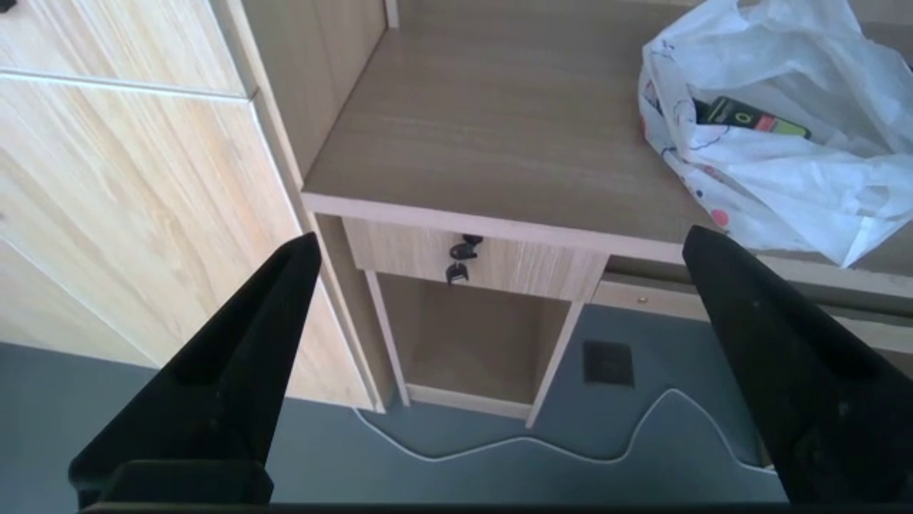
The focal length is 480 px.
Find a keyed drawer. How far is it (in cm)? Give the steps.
Location: (528, 269)
Endpoints: (349, 242), (598, 278)
Size in the image = √((598 - 349)² + (278 - 242)²) = 252 px
True size ≈ 28.3 cm
Distance = focal length · true size / size in the image = 480 · 28.3 / 252 = 53.9 cm
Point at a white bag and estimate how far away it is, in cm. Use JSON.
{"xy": [801, 194], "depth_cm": 39.5}
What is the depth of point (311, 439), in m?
0.995
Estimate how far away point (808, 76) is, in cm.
53.2
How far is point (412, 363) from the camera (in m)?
0.949
